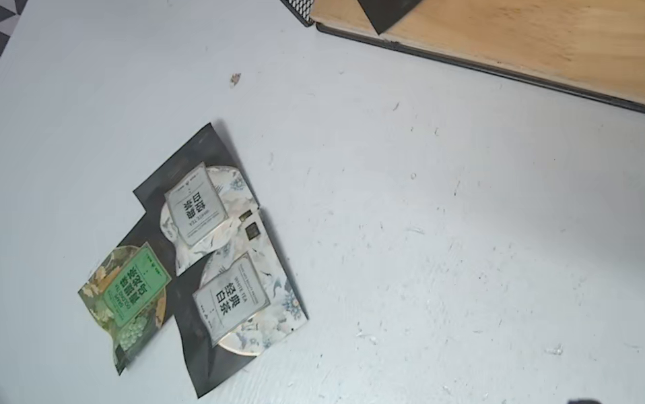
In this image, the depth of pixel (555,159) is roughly 23.3 cm.
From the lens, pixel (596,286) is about 21.6 cm away.
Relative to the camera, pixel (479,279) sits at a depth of 24.3 cm.
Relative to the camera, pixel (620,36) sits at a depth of 22.0 cm.
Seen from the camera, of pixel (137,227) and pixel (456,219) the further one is pixel (137,227).
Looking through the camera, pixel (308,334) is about 28.7 cm away.
